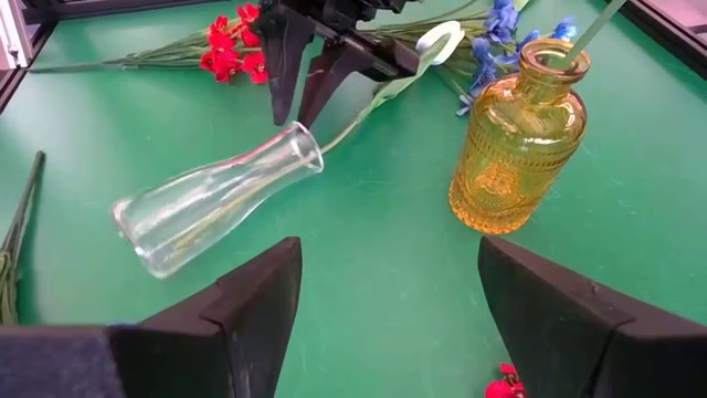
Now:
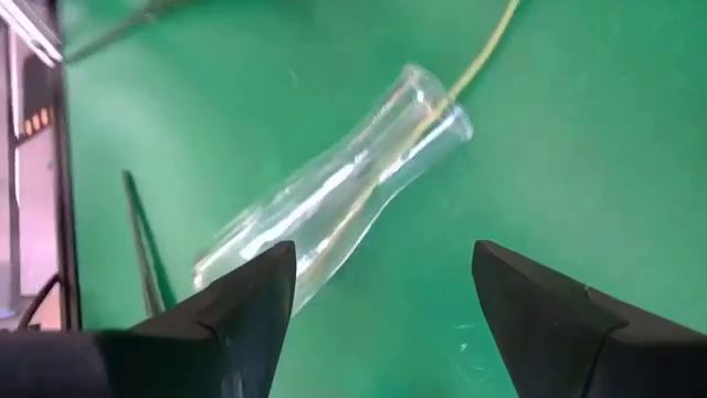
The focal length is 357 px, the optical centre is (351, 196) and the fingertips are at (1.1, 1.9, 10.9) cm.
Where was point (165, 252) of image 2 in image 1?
[45, 214]
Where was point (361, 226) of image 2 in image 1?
[245, 210]
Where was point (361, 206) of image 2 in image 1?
[244, 199]
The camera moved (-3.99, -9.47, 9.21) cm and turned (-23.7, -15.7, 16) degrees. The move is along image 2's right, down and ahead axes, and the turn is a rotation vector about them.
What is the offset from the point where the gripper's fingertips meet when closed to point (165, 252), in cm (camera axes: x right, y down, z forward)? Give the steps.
Match in image 1: (45, 214)
Lens distortion: small
Without the rotation = (45, 214) rotated by (23.7, 15.7, -16) degrees = (176, 133)
Parallax in y = 133 - 252 = -119 px
Pixels from centre = 133 - 196 = -63 px
Depth = (focal length * move down - pixels from centre * move ahead) / parallax = (357 * (-9.47) - (-63) * 9.21) / (-119) = (-3380.79 - (-580.23)) / (-119) = -2800.56 / (-119) = 23.5 cm
Right of the camera ≈ -12.4 cm
Down from the camera ≈ 3.7 cm
Offset = (right, down, depth) - fingertips = (-12.4, 3.7, 23.5) - (1.1, 1.9, 10.9) = (-13.5, 1.8, 12.6) cm
Would the fingertips close on that exact spot? no
